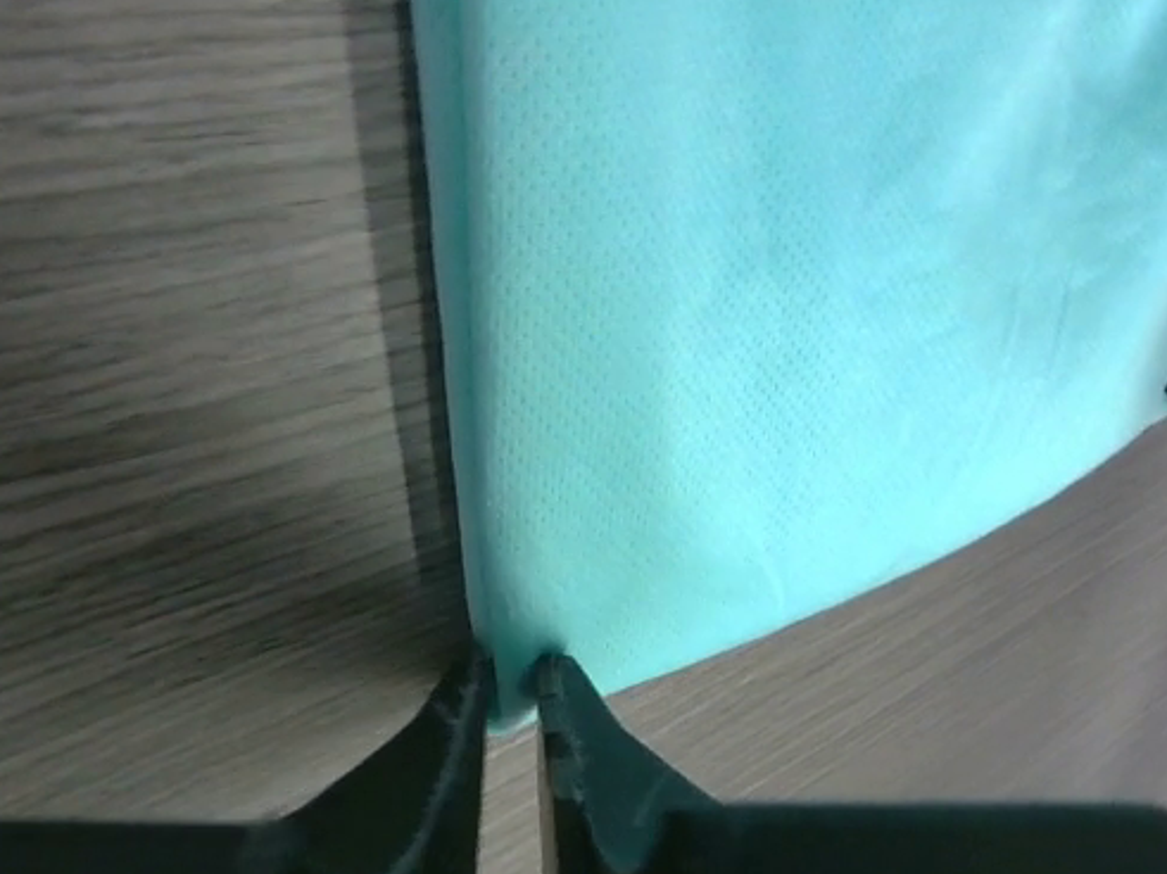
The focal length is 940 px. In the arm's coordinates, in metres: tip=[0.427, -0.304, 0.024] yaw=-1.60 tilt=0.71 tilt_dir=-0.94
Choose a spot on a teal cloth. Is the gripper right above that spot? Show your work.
Teal cloth: pixel (823, 264)
Spot straight below the gripper: (505, 654)
Error right in the image ≈ 0.056 m
Error up in the image ≈ 0.058 m
Image right, in the arm's axes = (cos(yaw), sin(yaw)) = (cos(-1.60), sin(-1.60)) = (-0.029, -1.000)
Image up, in the arm's axes = (-sin(yaw), cos(yaw)) = (1.000, -0.029)
Move = error right · image right + error up · image up = 0.056 · (-0.029, -1.000) + 0.058 · (1.000, -0.029) = (0.056, -0.058) m
Target = tip + move = (0.427, -0.304) + (0.056, -0.058) = (0.483, -0.362) m
Length of the move = √(0.056² + (-0.058)²) = 0.081 m
Lined up (within 0.02 m)? 0.081 ≥ 0.02, so no
